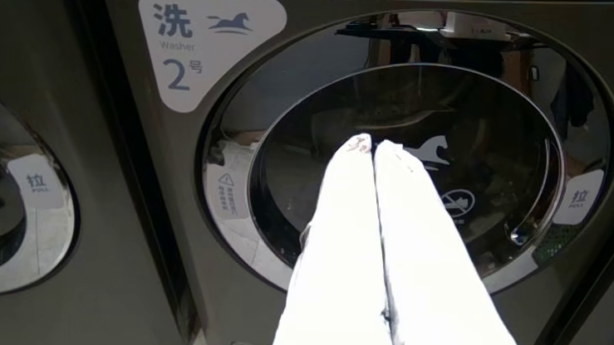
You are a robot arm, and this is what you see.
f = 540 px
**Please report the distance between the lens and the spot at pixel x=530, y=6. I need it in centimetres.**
52.6 centimetres from the camera.

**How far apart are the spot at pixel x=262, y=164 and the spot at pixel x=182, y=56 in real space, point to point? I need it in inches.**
About 7.2 inches.

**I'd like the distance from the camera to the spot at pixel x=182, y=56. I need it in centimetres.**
59.3 centimetres, roughly.

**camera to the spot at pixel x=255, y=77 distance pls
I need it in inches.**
I'd estimate 24.1 inches.

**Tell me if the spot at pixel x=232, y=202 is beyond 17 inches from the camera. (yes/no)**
Yes.

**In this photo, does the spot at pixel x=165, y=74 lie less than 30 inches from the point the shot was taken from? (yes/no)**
Yes.

